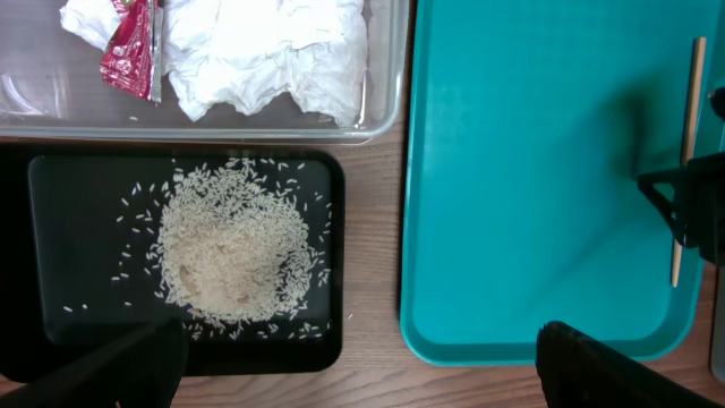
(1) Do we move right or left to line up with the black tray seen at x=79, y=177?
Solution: Left
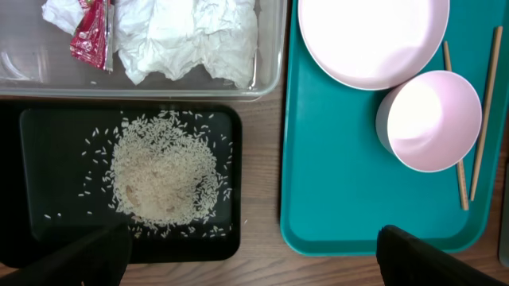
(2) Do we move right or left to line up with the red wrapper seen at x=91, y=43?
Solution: Left
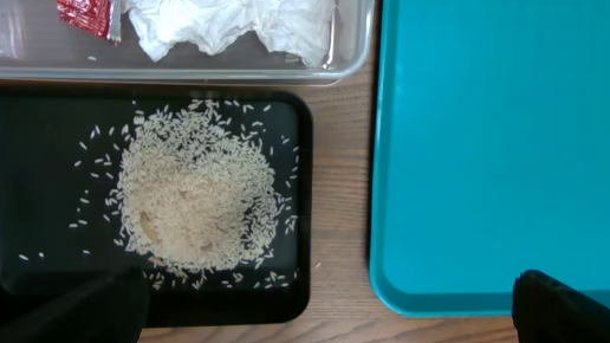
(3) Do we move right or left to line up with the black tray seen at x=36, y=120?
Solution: Left
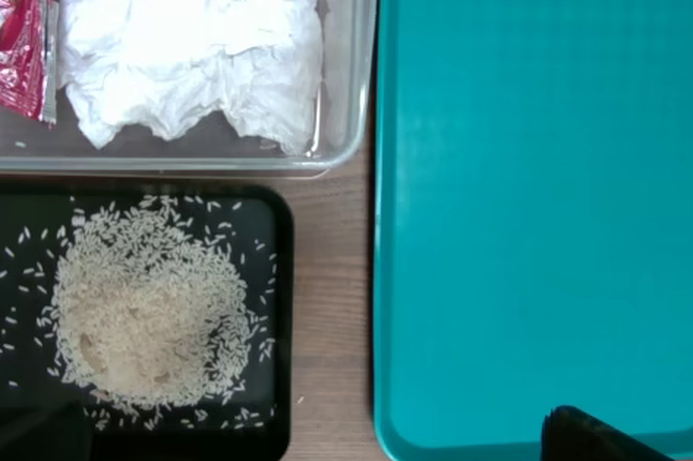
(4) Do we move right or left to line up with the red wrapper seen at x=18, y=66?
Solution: Left
